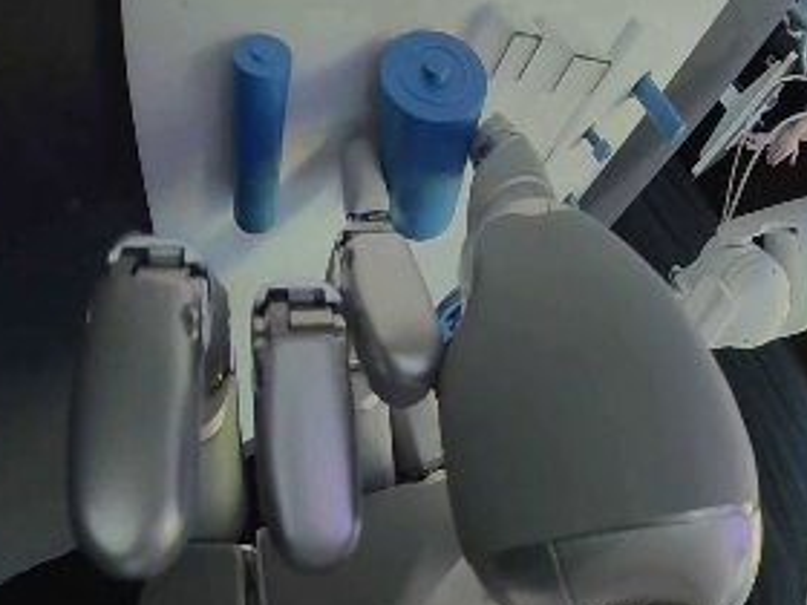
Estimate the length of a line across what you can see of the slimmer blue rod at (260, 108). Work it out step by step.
Actual size ≈ 4.7 cm
Edges: (260, 36), (260, 231)
Apparent size = 231 - 36 = 195 px
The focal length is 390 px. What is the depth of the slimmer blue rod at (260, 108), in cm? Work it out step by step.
Distance = focal length · actual size / apparent size = 390 · 4.7 / 195 = 9.4 cm
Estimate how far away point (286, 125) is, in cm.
11.0
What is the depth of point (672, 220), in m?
1.794
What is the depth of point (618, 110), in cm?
27.0
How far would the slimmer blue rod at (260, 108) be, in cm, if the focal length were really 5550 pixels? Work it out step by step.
Distance = focal length · actual size / apparent size = 5550 · 4.7 / 195 = 133.8 cm
